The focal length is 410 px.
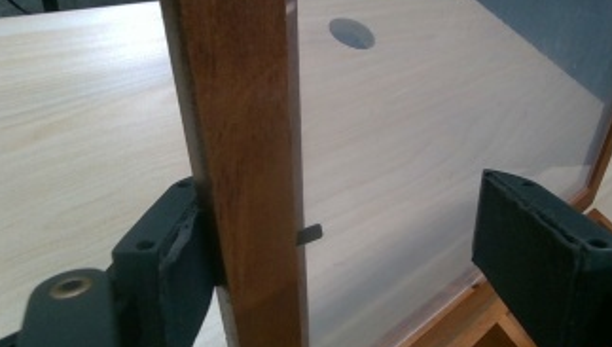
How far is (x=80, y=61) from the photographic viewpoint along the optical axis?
0.29 metres

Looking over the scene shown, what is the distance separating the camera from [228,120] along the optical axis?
69 millimetres

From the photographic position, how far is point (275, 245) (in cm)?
8.5

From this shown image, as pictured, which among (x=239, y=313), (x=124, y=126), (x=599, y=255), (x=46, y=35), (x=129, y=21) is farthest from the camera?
(x=129, y=21)

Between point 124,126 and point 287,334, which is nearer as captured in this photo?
point 287,334

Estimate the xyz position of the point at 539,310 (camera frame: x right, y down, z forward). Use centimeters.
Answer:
(4.3, 2.5, 7.5)

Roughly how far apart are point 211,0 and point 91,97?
251mm

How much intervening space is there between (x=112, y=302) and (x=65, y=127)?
232 millimetres

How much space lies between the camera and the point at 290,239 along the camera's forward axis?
0.284 ft

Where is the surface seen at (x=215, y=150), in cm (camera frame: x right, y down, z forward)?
(-1.5, -0.4, 7.0)

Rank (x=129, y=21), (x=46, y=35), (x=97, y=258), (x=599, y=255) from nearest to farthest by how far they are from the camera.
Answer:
(x=599, y=255) < (x=97, y=258) < (x=46, y=35) < (x=129, y=21)

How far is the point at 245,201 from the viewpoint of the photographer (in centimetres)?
7.7

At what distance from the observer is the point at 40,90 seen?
0.27 metres

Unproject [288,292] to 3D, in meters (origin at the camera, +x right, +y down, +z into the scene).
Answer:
(-0.004, 0.027, 0.092)

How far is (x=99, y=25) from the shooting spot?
1.036 feet

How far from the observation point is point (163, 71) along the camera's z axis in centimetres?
30.6

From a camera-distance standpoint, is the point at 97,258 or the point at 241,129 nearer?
the point at 241,129

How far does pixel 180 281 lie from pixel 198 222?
0.039 ft

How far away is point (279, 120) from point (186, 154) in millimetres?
207

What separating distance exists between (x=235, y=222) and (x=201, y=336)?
15.2 centimetres

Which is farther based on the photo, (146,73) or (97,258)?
(146,73)

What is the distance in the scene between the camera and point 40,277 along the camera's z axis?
0.658 ft
